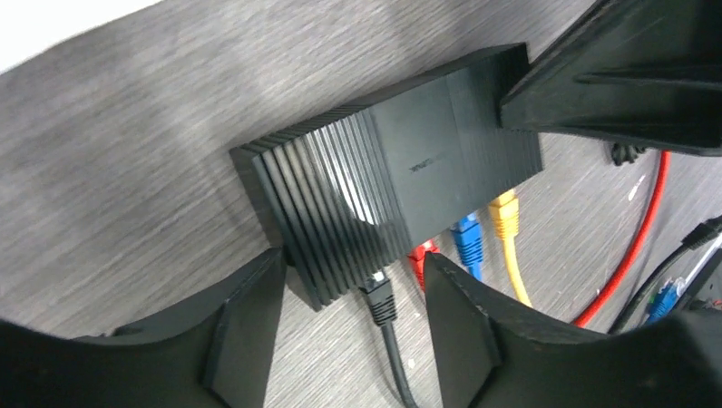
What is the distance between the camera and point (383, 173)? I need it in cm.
15.4 centimetres.
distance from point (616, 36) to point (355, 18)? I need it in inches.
3.9 inches.
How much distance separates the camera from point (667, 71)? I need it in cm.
13.9 centimetres.
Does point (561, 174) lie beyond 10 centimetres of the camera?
Yep.
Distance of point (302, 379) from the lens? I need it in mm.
186 millimetres.
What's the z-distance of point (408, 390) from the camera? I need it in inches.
8.4 inches.
